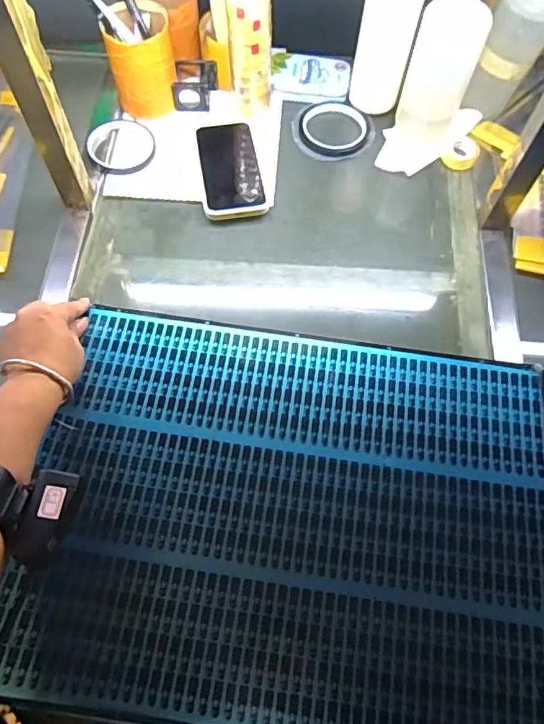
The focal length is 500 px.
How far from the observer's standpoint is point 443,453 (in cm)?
49.4

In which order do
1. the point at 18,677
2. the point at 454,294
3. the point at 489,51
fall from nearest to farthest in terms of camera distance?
the point at 18,677 < the point at 454,294 < the point at 489,51

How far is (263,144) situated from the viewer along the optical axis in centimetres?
66.8

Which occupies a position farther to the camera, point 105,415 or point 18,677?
point 105,415

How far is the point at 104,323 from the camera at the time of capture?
54.6cm

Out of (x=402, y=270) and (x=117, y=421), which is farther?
(x=402, y=270)

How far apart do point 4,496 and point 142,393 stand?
0.605 feet

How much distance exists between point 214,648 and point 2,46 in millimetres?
552

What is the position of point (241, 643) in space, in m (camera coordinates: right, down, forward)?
(-0.026, 0.244, 0.409)

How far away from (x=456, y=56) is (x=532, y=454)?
0.459 meters

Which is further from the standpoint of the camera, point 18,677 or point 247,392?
point 247,392

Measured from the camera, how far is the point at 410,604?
1.401 feet

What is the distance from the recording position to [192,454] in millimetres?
485

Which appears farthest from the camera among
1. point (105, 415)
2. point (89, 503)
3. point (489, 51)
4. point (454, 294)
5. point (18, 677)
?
point (489, 51)

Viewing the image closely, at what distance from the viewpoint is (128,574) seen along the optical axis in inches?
16.95

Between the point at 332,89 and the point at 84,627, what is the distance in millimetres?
708

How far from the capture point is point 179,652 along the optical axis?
0.404m

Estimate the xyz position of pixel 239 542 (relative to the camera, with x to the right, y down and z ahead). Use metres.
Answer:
(-0.030, 0.168, 0.448)

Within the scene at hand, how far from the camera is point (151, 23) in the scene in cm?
65.7

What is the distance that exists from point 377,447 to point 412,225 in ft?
0.961

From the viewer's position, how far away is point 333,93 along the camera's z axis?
0.706 m

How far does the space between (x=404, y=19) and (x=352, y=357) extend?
0.402 meters

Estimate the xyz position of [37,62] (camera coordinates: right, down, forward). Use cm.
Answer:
(-21.6, -27.3, 47.4)
